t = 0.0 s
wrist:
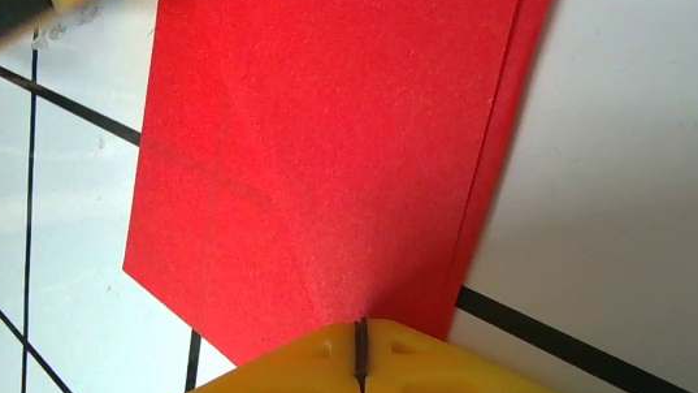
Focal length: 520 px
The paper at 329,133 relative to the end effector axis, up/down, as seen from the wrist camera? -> Up 34 mm.
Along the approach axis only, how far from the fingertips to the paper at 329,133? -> Approximately 21 mm.
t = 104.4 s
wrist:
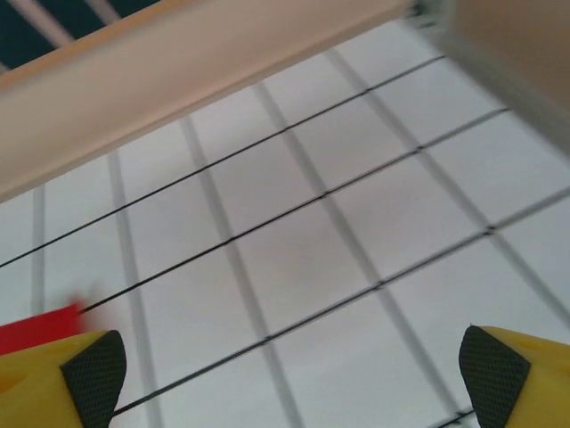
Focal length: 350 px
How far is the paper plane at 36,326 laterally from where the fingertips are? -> Left 229 mm.
